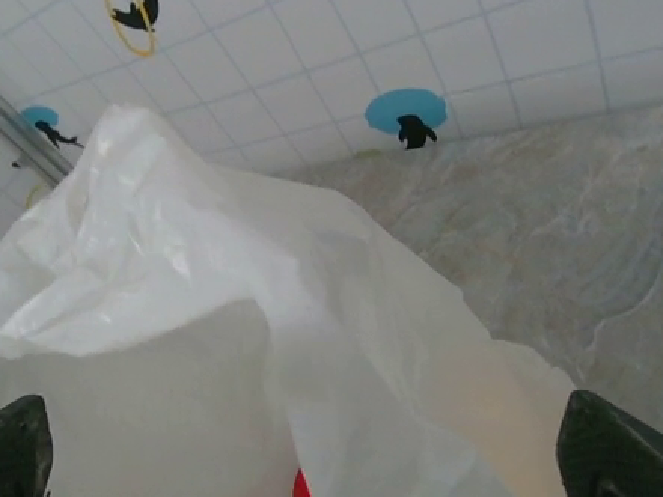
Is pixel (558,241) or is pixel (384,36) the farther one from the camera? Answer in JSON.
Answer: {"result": "pixel (384,36)"}
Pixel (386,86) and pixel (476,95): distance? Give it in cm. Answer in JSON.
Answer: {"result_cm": 8.9}
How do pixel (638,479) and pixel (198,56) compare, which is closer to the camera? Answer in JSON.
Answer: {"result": "pixel (638,479)"}
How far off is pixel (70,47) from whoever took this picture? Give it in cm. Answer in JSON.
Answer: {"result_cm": 68.2}
